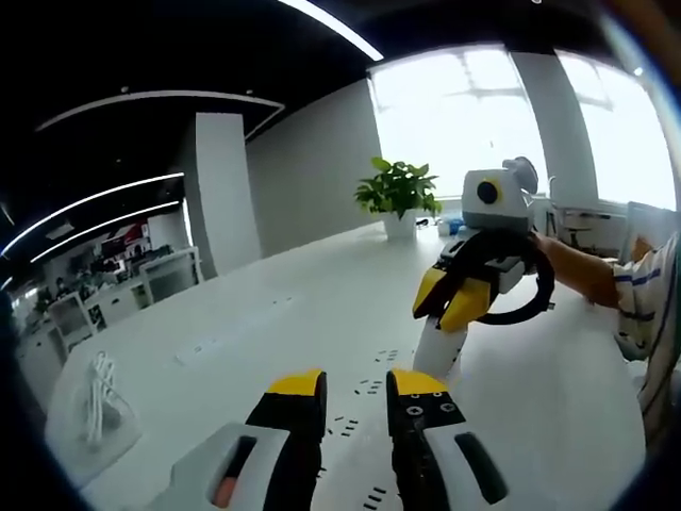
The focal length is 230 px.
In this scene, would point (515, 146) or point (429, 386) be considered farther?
point (515, 146)

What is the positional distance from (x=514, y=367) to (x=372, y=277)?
396 millimetres

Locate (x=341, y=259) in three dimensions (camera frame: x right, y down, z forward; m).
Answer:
(-0.032, -0.032, 0.784)

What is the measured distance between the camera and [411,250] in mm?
738

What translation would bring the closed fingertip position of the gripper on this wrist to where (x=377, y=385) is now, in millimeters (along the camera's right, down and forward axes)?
(30, 70, 84)

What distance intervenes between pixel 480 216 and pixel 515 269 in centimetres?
7.5

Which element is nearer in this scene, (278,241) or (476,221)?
(476,221)

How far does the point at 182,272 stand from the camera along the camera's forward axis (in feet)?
3.91

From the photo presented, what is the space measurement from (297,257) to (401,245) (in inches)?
17.26

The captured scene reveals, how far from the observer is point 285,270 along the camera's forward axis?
0.76 metres

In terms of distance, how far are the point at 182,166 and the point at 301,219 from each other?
1.98m

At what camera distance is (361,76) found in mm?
1892

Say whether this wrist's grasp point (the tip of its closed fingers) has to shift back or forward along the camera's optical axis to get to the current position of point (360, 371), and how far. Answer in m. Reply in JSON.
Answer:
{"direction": "forward", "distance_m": 0.112}

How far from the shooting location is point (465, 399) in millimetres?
162

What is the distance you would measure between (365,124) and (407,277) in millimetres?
2298

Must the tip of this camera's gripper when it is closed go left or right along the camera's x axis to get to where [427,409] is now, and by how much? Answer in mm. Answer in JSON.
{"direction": "right", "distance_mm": 31}

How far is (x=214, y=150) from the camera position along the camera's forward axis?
2108mm

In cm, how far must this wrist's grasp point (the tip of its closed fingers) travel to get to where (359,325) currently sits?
21.6

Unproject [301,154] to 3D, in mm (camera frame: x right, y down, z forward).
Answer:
(-652, -1524, 2713)

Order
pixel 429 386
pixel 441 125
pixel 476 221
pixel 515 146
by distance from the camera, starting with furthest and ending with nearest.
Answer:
pixel 441 125, pixel 515 146, pixel 476 221, pixel 429 386

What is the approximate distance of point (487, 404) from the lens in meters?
0.15

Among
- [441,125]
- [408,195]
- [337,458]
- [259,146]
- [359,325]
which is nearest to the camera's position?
[337,458]

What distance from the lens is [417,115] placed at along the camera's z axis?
6.041ft

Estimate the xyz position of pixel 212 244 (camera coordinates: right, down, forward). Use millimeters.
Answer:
(-1629, -284, 2300)

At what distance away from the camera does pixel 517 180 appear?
0.17 m

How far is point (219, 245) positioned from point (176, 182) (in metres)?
3.30

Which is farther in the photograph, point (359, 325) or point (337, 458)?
point (359, 325)
